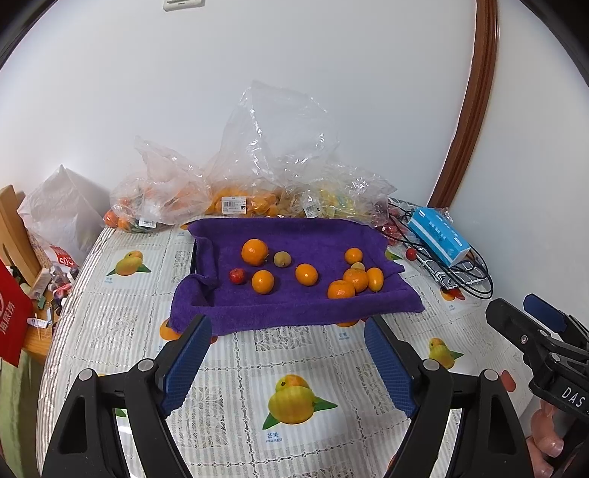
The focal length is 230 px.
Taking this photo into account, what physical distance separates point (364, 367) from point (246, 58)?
1.953 ft

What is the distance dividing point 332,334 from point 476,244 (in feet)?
1.89

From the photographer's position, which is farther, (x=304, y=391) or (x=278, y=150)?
(x=278, y=150)

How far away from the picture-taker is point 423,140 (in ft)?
1.85

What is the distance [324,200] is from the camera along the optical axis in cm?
46.6

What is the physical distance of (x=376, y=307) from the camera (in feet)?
1.06

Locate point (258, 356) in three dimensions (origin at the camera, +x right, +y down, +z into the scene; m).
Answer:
(-0.044, 0.143, 0.255)

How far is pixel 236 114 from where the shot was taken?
1.077 ft

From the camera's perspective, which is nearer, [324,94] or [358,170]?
[358,170]

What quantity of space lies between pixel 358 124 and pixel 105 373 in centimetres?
69.3

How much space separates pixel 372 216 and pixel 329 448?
0.41 m

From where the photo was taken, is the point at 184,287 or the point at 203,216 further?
the point at 203,216

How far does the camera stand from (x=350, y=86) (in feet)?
1.49

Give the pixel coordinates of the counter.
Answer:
[232,356]

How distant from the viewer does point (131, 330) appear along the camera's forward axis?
23.7 cm

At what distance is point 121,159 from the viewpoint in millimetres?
436

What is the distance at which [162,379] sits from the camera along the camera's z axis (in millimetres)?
59

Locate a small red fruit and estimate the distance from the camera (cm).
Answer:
(237, 275), 32.7 cm

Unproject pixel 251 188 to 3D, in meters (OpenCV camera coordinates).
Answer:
(-0.085, -0.102, 0.448)
